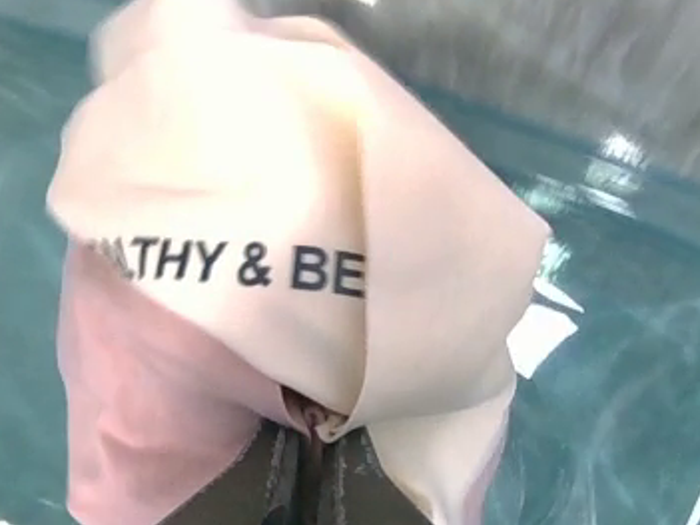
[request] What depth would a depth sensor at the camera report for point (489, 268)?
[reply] ~13.3cm
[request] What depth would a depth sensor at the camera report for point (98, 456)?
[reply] ~13.3cm
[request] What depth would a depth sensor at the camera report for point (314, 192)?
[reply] ~12.1cm
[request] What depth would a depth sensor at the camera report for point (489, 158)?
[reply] ~25.4cm
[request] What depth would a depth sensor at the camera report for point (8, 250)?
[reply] ~28.7cm
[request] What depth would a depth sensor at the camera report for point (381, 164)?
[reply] ~12.2cm
